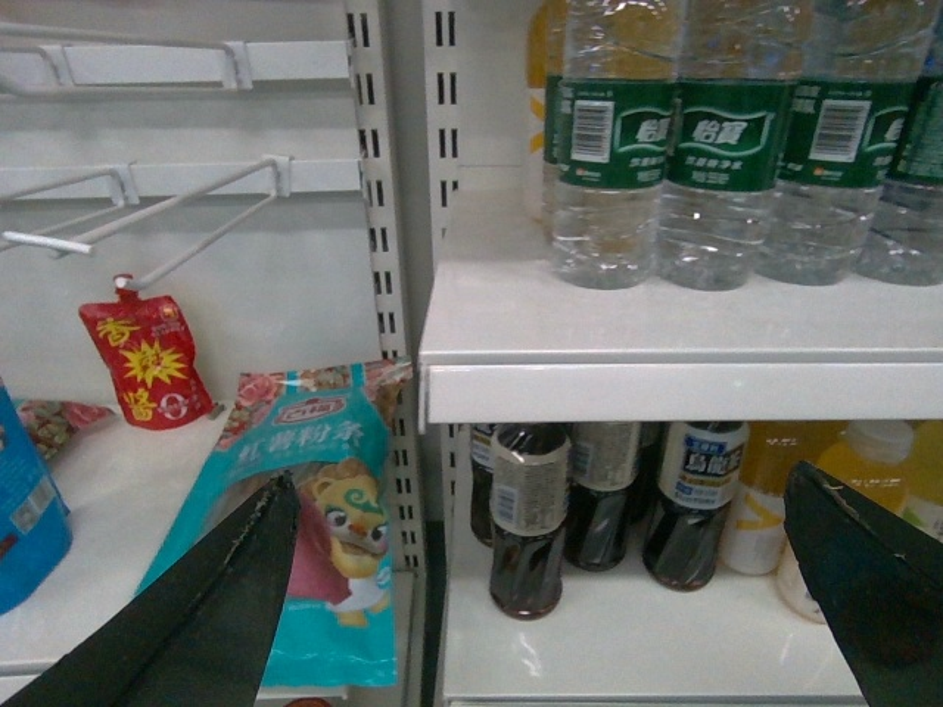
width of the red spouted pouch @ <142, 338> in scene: 94 mm
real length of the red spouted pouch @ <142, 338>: 166 mm
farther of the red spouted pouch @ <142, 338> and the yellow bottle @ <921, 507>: The red spouted pouch
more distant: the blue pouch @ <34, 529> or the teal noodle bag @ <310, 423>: The teal noodle bag
